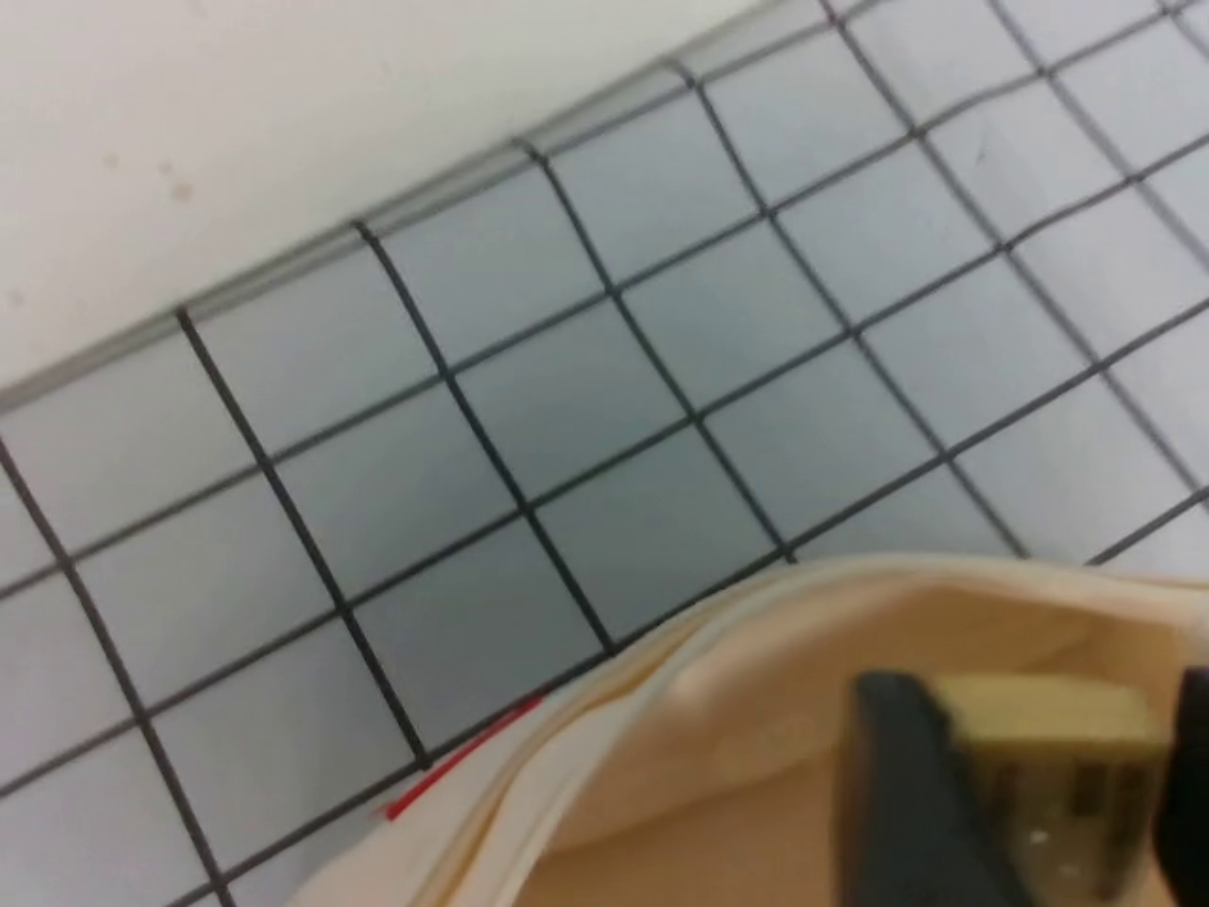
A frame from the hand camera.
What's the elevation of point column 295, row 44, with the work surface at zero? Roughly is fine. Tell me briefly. It's 3in up.
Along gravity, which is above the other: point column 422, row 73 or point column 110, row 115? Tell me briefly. It's point column 110, row 115.
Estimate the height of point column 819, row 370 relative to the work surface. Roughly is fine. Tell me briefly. Its height is 0in.
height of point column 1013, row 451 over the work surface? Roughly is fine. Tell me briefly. It's 0in up.
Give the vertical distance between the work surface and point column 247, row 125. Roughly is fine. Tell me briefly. Its height is 2in.
